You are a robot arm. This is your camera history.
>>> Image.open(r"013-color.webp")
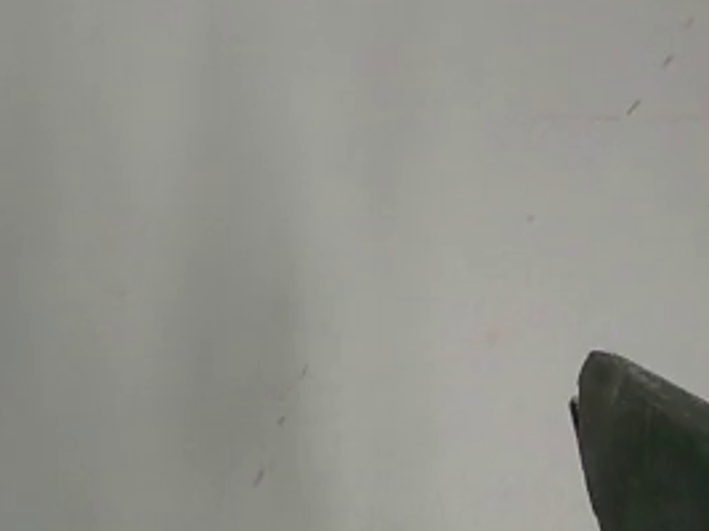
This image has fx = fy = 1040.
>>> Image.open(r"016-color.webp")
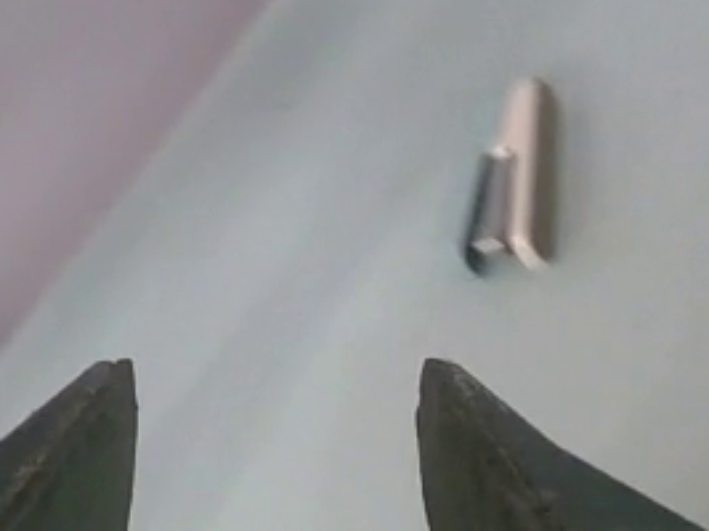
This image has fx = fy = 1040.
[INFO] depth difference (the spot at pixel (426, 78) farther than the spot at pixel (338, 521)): 13cm
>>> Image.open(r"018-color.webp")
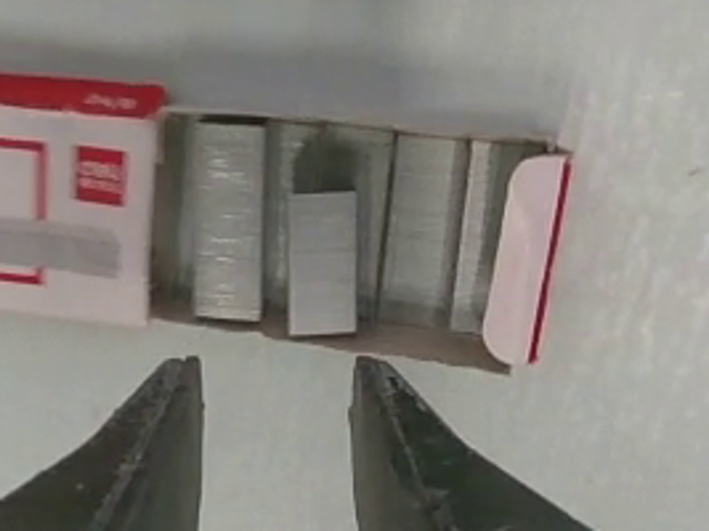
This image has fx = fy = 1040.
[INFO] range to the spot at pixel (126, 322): 19cm
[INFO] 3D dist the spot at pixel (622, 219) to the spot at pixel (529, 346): 3cm
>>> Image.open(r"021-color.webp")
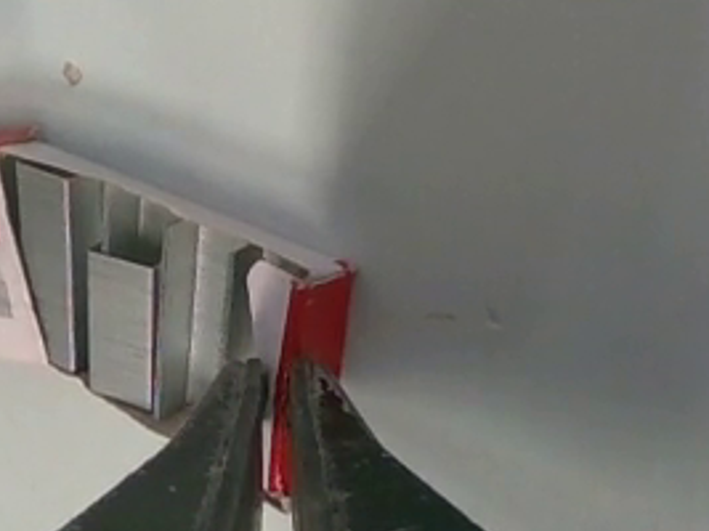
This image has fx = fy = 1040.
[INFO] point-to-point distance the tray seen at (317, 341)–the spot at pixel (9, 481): 11cm
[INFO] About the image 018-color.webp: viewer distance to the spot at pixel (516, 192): 17cm
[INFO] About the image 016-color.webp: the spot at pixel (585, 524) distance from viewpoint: 9cm
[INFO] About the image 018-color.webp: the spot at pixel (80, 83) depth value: 18cm
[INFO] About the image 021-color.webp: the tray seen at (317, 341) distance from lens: 14cm
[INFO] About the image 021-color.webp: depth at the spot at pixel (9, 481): 22cm
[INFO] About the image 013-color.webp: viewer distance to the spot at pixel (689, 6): 33cm
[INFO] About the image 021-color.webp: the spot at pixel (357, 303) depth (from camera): 15cm
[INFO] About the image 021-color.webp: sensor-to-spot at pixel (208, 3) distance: 15cm
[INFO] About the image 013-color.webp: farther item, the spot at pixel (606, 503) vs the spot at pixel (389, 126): The spot at pixel (389, 126)
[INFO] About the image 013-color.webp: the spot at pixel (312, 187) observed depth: 30cm
